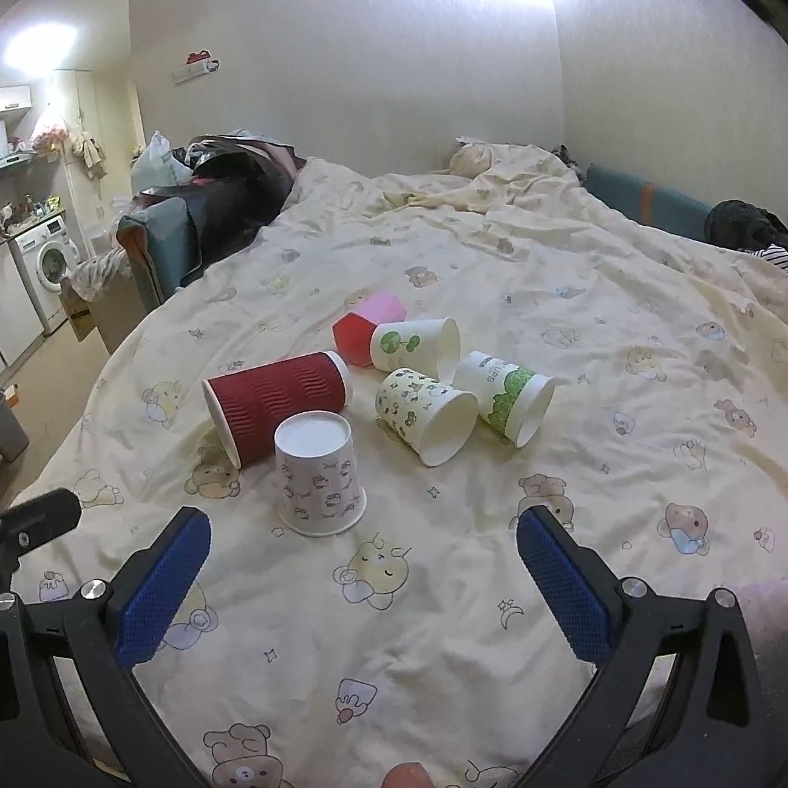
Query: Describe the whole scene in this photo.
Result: Several paper cups lie on a bed covered with a cream sheet printed with cartoon bears, with one patterned cup standing upside down and the others on their sides. The two dark jaws of a gripper with blue pads reach in from the bottom of the view. Behind the bed are plain pale walls, and a washing machine and cluttered counter can be seen off to the left.
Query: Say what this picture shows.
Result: A gripper is held open in front of a group of differently colored and patterned paper cups on a bed with a cartoon-print sheet.
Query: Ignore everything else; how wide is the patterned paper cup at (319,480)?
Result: roughly 0.056m
